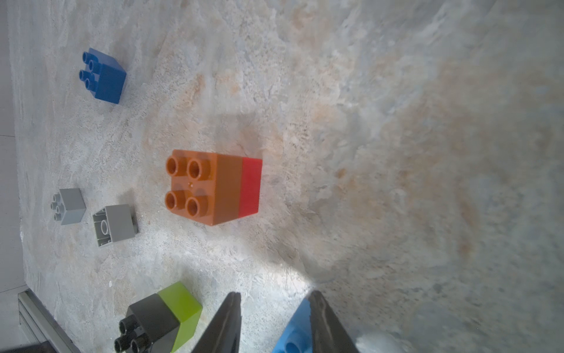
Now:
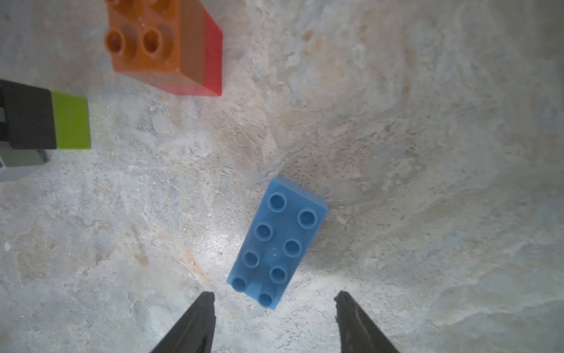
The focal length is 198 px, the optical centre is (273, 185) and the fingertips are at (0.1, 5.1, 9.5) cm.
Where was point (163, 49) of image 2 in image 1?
[200, 210]
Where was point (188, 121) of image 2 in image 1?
[230, 228]
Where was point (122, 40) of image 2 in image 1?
[174, 198]
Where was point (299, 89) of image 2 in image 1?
[330, 221]
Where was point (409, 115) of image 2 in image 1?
[469, 280]
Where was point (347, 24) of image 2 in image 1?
[384, 167]
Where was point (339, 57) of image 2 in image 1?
[375, 198]
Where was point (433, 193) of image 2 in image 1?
out of view
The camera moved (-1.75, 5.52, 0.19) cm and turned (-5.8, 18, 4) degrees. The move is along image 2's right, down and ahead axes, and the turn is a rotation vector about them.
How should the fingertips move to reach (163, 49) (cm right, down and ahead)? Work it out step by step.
In image 1: (200, 210)
Lens distortion: small
Without the rotation = (200, 210) rotated by (5.8, -18, -4) degrees = (120, 201)
Shift in y = 201 - 49 = 152 px
Pixels from centre = 201 - 185 = 16 px
Depth = (focal length · move down - pixels from centre · move ahead) / shift = (198 · 5.52 - 16 · 0.19) / 152 = (1092.96 - 3.04) / 152 = 1089.92 / 152 = 7.2 cm
Right of the camera ≈ -4.0 cm
Down from the camera ≈ -4.6 cm
From the fingertips = (right, down, depth) - fingertips = (-4.0, -4.6, 7.2) - (0.1, 5.1, 9.5) = (-4.1, -9.7, -2.3) cm
Between the fingers? no
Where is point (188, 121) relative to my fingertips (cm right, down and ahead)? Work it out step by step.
In image 1: (230, 228)
Lens distortion: small, but non-square pixels can throw off triangulation
Depth ≈ 12.5 cm
Right of the camera ≈ -5.4 cm
Down from the camera ≈ -3.7 cm
From the fingertips = (right, down, depth) - fingertips = (-5.4, -3.7, 12.5) - (0.1, 5.1, 9.5) = (-5.5, -8.8, 3.0) cm
Between the fingers? no
